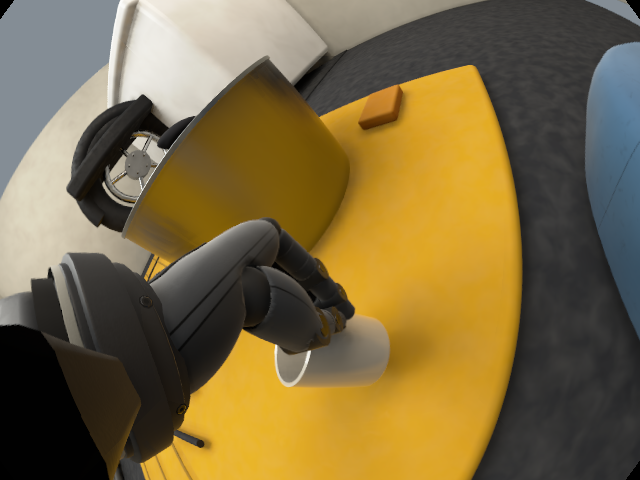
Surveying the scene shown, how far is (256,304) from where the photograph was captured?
8.1 cm

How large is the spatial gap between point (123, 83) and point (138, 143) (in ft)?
3.465

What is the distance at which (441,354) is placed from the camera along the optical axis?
0.226 meters

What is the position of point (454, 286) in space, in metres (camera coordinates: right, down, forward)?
(0.170, 0.059, 0.259)

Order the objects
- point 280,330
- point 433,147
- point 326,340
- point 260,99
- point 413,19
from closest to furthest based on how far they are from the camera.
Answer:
point 280,330 → point 326,340 → point 260,99 → point 433,147 → point 413,19

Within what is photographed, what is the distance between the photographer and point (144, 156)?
5.202 ft

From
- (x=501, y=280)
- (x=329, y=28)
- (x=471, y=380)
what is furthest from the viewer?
(x=329, y=28)

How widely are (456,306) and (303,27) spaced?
8.066 feet

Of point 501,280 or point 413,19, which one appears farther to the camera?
point 413,19

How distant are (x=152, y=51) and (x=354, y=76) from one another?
1.392 m

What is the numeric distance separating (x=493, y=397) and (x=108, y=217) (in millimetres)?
2284

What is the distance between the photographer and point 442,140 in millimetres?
393

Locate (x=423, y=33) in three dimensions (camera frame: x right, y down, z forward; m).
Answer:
(0.646, -1.290, 0.955)

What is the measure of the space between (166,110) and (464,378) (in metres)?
2.331

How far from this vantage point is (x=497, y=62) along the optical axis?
17.79 inches

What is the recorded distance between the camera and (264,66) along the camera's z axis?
34.3 centimetres

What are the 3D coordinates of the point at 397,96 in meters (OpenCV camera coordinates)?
(0.213, -0.394, 0.536)

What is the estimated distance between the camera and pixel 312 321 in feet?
0.342

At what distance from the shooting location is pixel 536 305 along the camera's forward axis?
0.206 m

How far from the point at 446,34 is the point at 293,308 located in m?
1.483

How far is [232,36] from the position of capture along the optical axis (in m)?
1.074

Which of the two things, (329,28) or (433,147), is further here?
(329,28)

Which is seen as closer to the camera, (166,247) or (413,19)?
(166,247)
